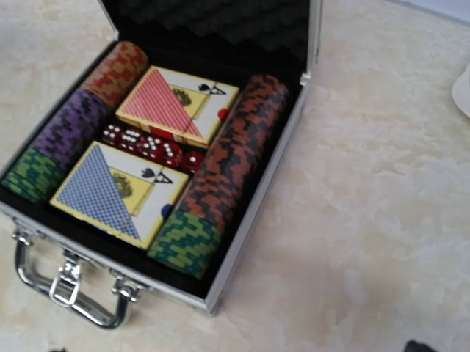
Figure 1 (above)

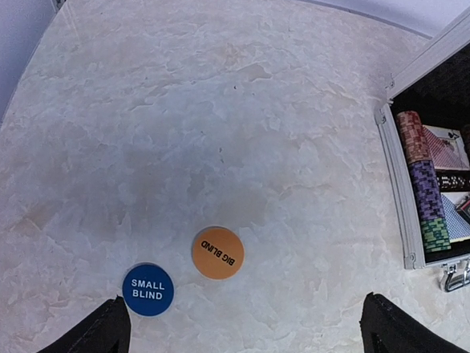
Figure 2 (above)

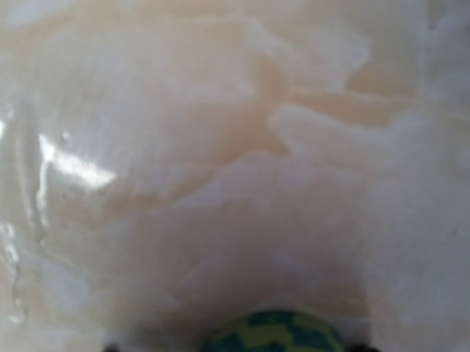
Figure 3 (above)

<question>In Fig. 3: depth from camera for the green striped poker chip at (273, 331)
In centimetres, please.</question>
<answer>7.5 centimeters</answer>
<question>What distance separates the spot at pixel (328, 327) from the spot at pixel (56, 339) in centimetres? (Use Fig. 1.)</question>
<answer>19.1 centimeters</answer>
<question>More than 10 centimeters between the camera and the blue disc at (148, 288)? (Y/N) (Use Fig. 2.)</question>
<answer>Y</answer>
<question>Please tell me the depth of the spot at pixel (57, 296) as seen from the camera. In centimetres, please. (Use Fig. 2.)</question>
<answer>22.4 centimeters</answer>
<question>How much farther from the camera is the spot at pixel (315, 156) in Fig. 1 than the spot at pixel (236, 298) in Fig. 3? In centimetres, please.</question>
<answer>22.8 centimeters</answer>
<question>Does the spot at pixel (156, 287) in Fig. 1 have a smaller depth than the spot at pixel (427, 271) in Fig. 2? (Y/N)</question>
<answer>Y</answer>
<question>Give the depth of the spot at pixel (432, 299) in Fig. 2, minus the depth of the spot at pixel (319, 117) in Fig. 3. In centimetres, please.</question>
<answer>19.3 centimeters</answer>
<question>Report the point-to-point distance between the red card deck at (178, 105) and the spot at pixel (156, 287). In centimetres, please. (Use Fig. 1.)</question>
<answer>15.8 centimeters</answer>
